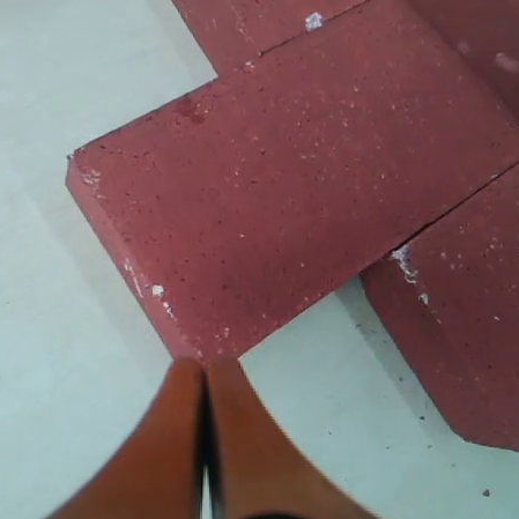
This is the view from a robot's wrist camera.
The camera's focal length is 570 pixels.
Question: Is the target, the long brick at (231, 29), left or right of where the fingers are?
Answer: right

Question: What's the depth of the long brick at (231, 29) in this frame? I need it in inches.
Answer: 11.9

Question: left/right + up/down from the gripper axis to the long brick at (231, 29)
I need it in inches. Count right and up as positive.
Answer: (0.6, 3.0)

